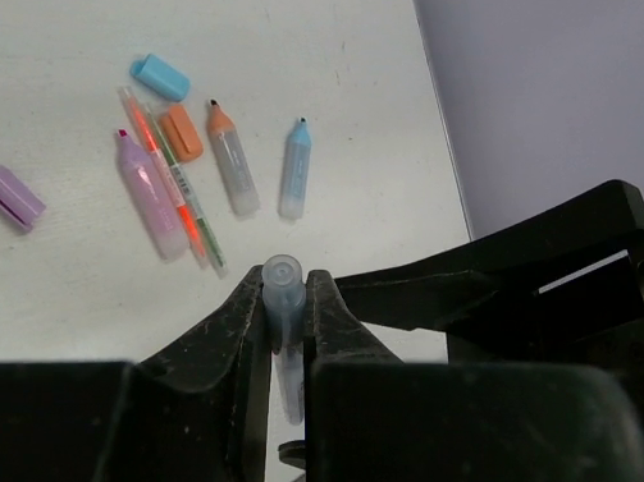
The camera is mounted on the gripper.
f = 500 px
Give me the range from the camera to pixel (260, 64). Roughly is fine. 48 centimetres.
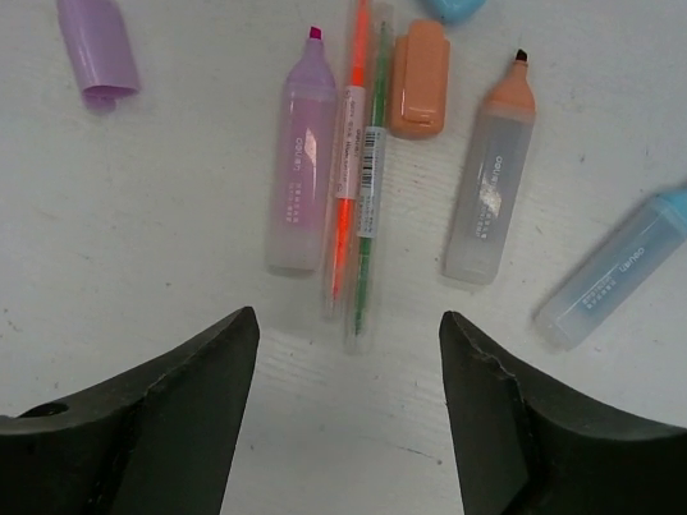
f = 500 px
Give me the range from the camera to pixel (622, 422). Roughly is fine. 7 centimetres.
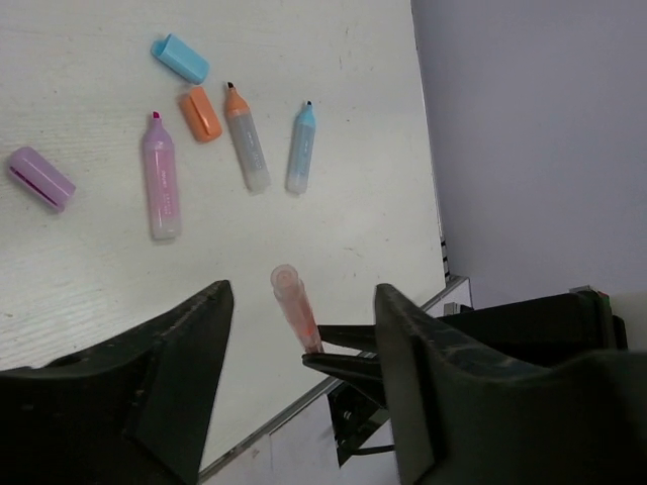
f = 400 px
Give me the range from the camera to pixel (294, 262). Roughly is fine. 44 centimetres.
